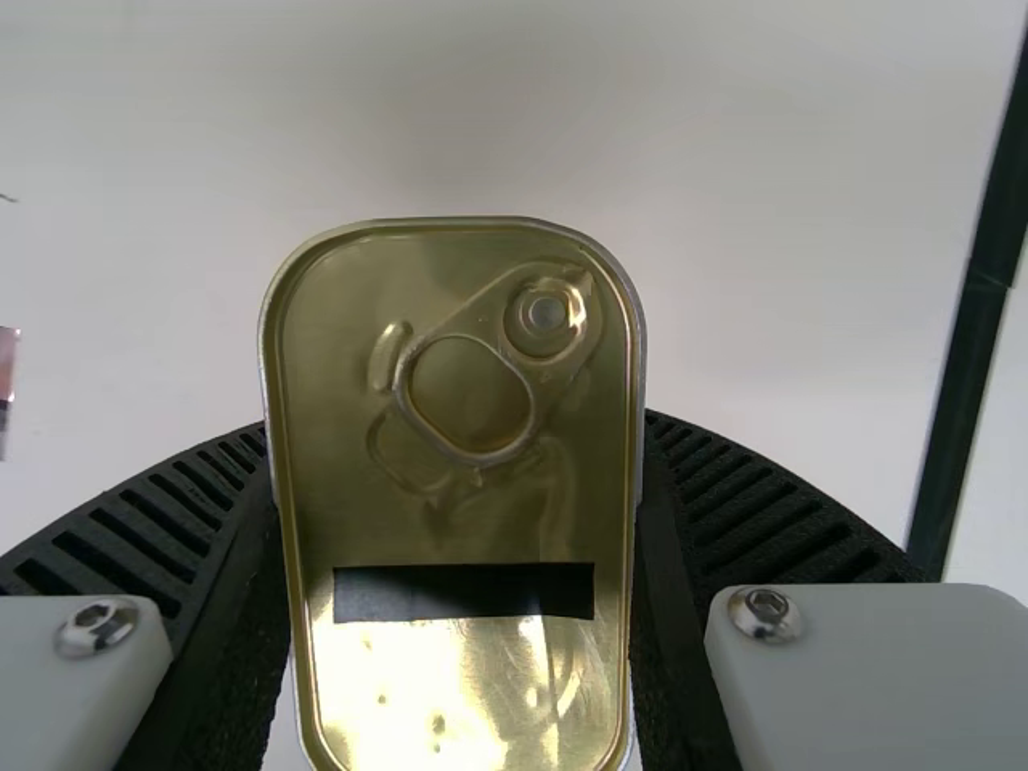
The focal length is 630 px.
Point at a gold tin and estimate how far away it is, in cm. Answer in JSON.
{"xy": [452, 362], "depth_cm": 8.8}
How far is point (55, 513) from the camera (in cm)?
27.2
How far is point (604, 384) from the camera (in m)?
0.089
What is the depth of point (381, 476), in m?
0.091
